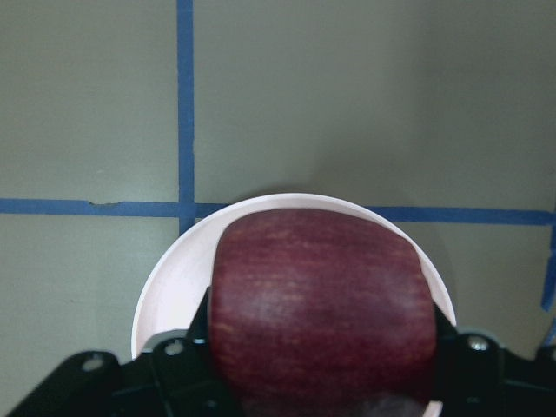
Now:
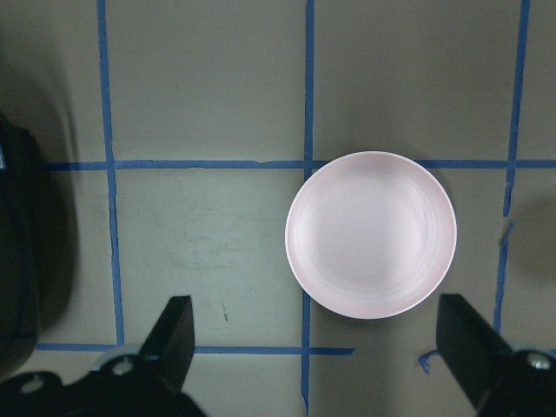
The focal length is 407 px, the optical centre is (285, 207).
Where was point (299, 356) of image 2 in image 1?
out of view
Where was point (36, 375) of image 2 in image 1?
on the gripper
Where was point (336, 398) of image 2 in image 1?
out of view
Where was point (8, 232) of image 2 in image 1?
out of view
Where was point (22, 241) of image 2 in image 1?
out of view
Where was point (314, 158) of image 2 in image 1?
[196, 198]
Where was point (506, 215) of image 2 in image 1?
[547, 307]
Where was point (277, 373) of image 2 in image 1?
out of view
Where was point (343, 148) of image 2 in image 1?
[251, 180]
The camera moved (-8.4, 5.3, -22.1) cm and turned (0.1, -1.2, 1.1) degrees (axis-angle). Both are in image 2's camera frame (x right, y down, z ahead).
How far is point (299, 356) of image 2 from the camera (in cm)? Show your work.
Match in image 1: out of view, so can't triangulate
Depth ≈ 51.6 cm
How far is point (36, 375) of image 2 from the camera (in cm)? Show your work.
Match in image 1: it moves with the camera, so can't triangulate
Depth ≈ 9.4 cm
